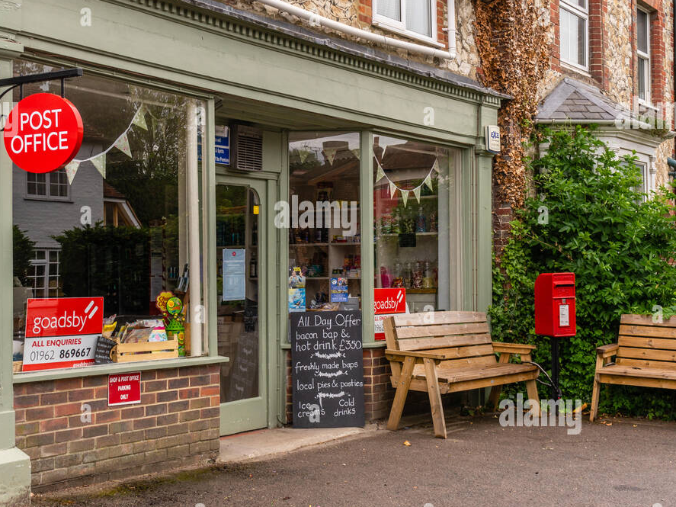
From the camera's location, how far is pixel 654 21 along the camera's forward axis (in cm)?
1485

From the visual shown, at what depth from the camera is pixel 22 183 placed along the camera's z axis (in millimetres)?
5835

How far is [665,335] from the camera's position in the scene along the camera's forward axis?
31.1ft

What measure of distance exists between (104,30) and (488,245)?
5.59 metres

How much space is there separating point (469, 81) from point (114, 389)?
5.75 metres

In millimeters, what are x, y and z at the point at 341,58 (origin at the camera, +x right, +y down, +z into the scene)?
(35, -1832, 8429)

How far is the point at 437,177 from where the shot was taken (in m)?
10.2

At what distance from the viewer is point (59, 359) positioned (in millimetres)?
6147

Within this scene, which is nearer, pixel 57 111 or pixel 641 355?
pixel 57 111

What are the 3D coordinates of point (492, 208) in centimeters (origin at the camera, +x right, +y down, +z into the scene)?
(183, -53, 1067)

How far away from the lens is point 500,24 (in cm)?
1064

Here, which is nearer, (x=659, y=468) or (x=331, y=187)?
(x=659, y=468)

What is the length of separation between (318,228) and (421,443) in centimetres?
241

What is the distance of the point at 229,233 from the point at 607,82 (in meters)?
7.05

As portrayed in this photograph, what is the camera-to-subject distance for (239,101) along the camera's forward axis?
24.8 ft

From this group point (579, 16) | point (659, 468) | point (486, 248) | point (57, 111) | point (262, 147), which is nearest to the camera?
point (57, 111)

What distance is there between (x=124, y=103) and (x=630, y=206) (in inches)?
237

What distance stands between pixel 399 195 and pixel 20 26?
4.91 metres

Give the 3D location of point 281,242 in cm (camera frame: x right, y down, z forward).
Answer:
(-56, -10, 882)

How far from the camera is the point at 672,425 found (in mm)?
9201

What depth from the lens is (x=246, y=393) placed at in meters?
8.48

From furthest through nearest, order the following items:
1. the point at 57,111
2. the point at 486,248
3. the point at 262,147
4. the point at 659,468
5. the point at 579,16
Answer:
1. the point at 579,16
2. the point at 486,248
3. the point at 262,147
4. the point at 659,468
5. the point at 57,111
